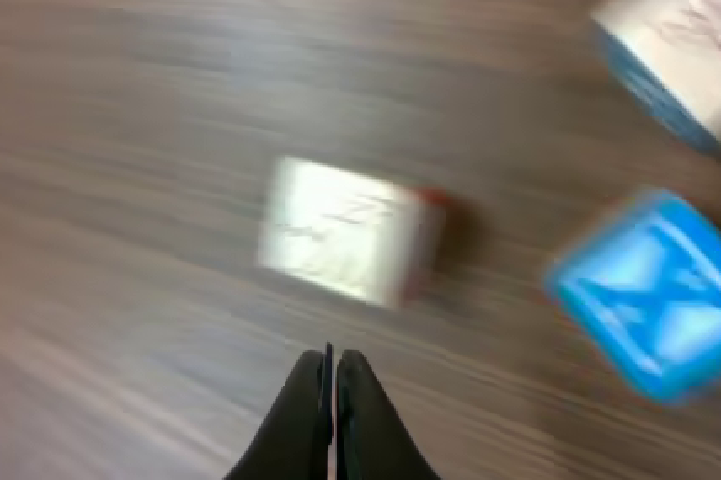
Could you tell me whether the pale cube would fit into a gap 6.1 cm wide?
Yes
